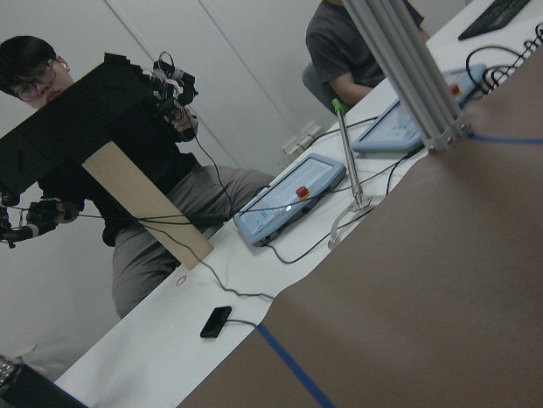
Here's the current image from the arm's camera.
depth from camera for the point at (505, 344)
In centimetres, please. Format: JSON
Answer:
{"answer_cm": 30.9}
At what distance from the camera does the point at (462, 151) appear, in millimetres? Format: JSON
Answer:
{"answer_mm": 526}
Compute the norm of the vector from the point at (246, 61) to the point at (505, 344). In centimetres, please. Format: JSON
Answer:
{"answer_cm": 205.3}
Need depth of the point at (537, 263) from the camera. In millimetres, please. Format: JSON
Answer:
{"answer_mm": 342}
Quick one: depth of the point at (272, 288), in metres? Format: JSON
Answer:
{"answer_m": 0.735}
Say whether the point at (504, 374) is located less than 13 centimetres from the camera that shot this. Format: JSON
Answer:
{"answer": false}
